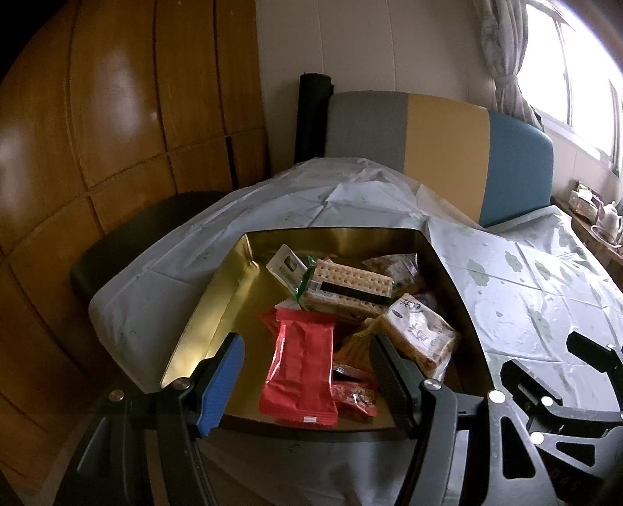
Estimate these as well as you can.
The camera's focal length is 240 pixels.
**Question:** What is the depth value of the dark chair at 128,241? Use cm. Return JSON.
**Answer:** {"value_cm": 56.3}

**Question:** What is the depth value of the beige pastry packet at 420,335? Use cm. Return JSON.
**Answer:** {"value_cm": 18.5}

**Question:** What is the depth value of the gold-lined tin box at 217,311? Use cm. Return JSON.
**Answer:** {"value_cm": 27.7}

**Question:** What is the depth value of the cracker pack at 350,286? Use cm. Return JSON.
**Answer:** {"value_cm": 24.5}

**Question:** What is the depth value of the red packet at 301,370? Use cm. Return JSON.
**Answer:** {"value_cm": 18.7}

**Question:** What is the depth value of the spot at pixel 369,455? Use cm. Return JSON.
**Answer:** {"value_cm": 14.9}

